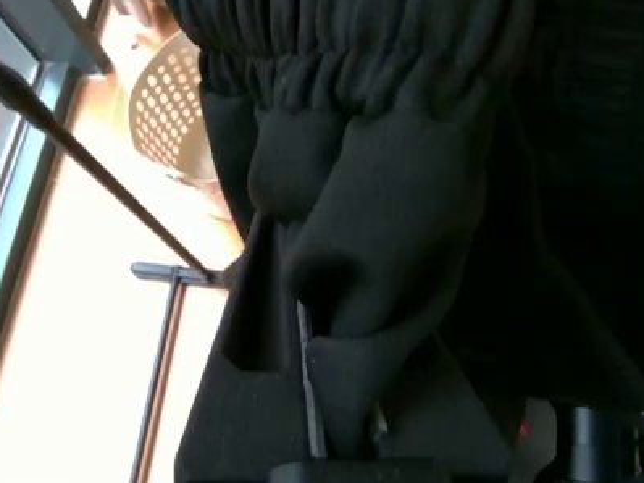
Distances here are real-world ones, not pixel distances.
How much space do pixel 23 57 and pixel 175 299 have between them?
2.541 ft

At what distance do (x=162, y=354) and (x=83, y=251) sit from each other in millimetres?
325

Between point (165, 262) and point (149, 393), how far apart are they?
302 millimetres

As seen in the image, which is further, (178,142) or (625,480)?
(178,142)

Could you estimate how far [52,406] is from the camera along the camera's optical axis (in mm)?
1122

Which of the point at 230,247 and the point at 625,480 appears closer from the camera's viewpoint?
the point at 625,480

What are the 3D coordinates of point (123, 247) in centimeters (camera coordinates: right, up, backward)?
(-48.4, -1.6, -124.7)

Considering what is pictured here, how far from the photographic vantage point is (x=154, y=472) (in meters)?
1.105

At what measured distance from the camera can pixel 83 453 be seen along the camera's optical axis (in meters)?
1.100

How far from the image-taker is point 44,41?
1.360m

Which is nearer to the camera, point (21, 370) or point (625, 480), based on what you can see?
point (625, 480)

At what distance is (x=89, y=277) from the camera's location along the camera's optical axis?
1220 millimetres

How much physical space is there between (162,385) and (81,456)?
0.734 feet

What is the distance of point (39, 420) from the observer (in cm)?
111.1

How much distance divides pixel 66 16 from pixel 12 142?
0.357 meters

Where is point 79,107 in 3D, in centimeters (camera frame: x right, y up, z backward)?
(-65.5, 36.3, -136.5)

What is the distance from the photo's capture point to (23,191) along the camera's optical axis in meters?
1.207

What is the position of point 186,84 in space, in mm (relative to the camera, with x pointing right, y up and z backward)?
(-322, 372, -1222)

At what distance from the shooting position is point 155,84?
1.142 m

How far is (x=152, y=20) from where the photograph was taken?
4.826ft

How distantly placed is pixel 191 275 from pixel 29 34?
0.806 meters
